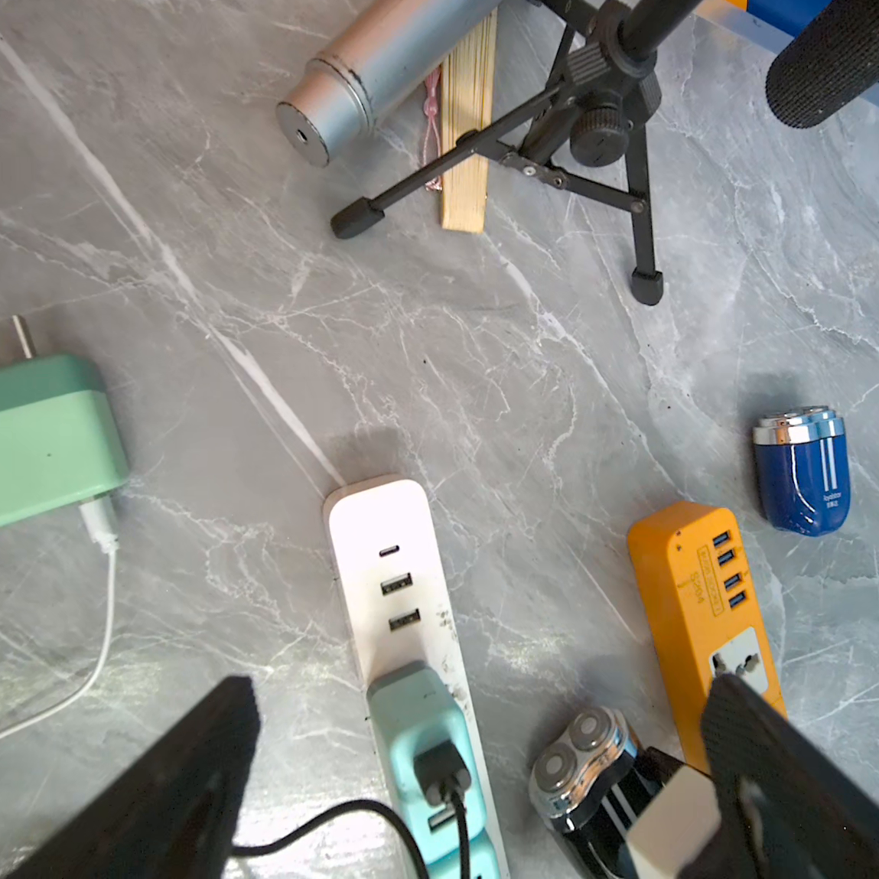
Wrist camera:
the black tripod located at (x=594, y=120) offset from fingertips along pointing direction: 0.15 m.
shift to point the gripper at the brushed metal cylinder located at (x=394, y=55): Left by 0.04 m, up by 0.11 m.
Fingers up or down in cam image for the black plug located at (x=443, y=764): Down.
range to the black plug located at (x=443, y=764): 0.16 m.
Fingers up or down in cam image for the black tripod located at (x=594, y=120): Up.
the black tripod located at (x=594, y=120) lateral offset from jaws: Right by 0.04 m.
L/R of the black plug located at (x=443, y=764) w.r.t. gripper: Left.
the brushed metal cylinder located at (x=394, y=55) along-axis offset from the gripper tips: 0.18 m.
